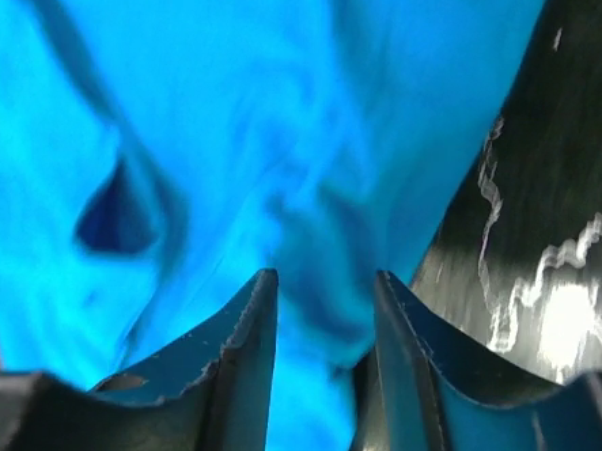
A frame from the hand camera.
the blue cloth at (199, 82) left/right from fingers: Left: 38 millimeters.
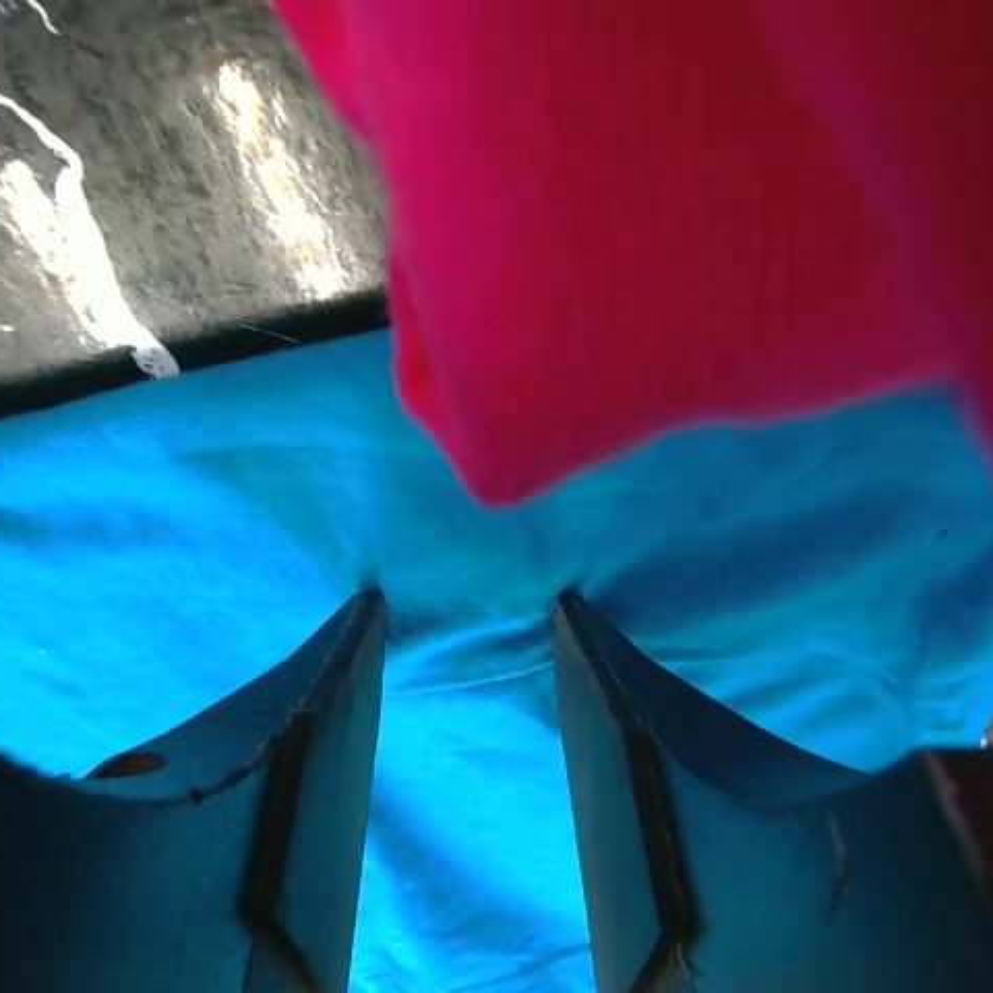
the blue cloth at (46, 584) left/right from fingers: Left: 73 millimeters.
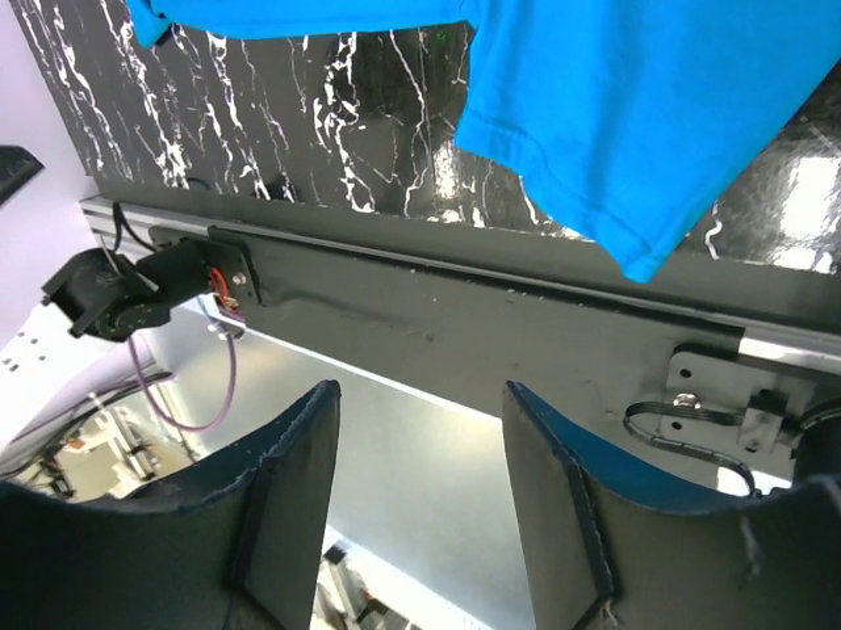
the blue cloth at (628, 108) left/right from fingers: Right: 102 millimeters.
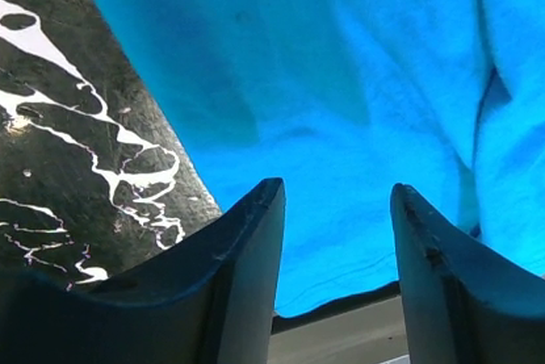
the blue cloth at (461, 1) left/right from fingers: Right: 33 millimeters.
